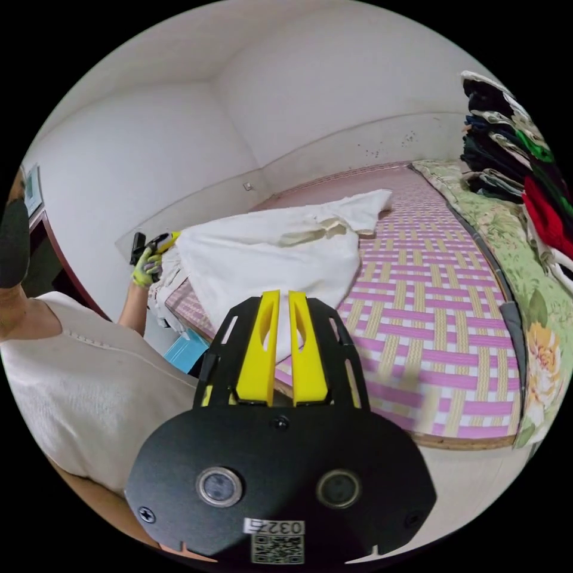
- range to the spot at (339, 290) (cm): 28.1
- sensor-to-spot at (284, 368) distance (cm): 22.8
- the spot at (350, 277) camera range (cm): 29.4
